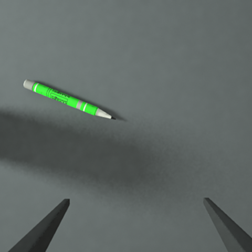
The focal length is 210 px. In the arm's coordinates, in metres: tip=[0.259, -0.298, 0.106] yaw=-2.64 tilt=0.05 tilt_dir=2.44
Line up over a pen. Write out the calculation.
Pen: pixel (65, 99)
Going straight down, the gripper lands at: (135, 155)
Offset right in the image ≈ -0.078 m
Offset up in the image ≈ 0.070 m
Image right, in the arm's axes = (cos(yaw), sin(yaw)) = (cos(-2.64), sin(-2.64)) = (-0.877, -0.481)
Image up, in the arm's axes = (-sin(yaw), cos(yaw)) = (0.481, -0.877)
Move = offset right · image right + offset up · image up = -0.078 · (-0.877, -0.481) + 0.070 · (0.481, -0.877) = (0.102, -0.024) m
Goal = tip + move = (0.259, -0.298) + (0.102, -0.024) = (0.361, -0.322) m
Length of the move = √(0.102² + (-0.024)²) = 0.105 m
Lined up already (within 0.02 m)? 0.105 ≥ 0.02, so no
